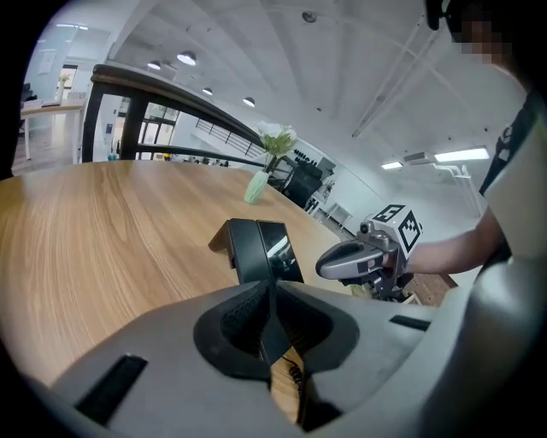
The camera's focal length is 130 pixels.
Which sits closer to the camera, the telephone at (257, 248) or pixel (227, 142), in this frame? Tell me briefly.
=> the telephone at (257, 248)
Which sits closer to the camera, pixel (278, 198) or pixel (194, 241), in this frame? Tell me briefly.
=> pixel (194, 241)
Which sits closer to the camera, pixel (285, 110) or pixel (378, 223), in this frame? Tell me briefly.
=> pixel (378, 223)
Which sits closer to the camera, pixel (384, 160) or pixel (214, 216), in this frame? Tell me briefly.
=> pixel (214, 216)
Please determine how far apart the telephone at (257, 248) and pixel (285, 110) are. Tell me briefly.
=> 599.2 cm
